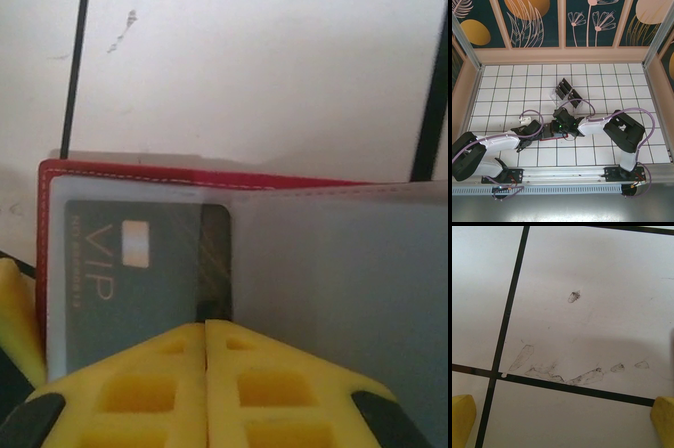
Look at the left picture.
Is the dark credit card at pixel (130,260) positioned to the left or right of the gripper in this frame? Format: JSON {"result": "left"}
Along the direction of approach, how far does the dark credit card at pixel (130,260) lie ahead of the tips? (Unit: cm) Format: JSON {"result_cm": 2.4}
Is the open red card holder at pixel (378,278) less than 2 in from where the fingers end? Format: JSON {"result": true}
